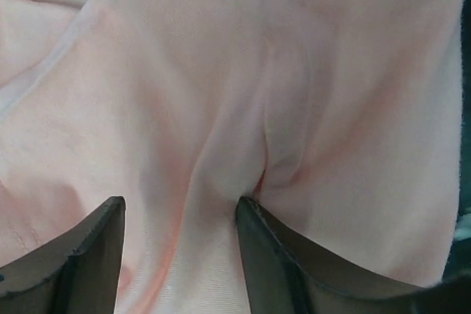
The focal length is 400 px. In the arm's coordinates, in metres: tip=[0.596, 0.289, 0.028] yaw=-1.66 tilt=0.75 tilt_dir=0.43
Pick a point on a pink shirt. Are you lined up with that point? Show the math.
Pink shirt: pixel (179, 61)
Spot straight below the gripper: (187, 202)
Offset right in the image ≈ -0.004 m
Offset up in the image ≈ 0.054 m
Image right, in the arm's axes = (cos(yaw), sin(yaw)) = (cos(-1.66), sin(-1.66)) = (-0.089, -0.996)
Image up, in the arm's axes = (-sin(yaw), cos(yaw)) = (0.996, -0.089)
Move = offset right · image right + offset up · image up = -0.004 · (-0.089, -0.996) + 0.054 · (0.996, -0.089) = (0.054, -0.001) m
Target = tip + move = (0.596, 0.289) + (0.054, -0.001) = (0.650, 0.288) m
Distance to move = √(0.054² + (-0.001)²) = 0.054 m
Lined up (within 0.02 m)? 0.054 ≥ 0.02, so no
